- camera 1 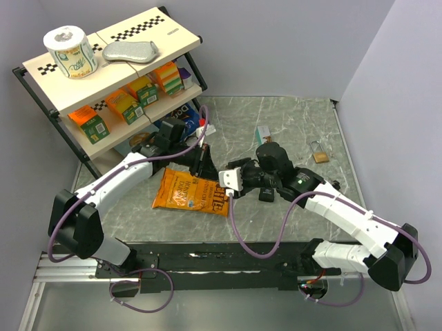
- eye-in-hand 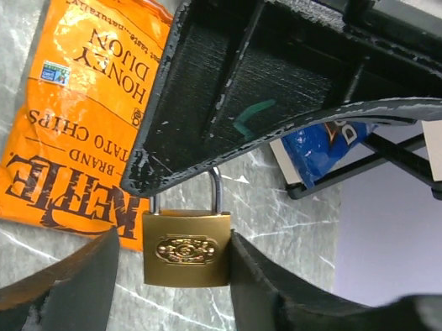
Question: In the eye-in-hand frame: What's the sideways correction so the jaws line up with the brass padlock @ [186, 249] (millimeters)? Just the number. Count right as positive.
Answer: 7

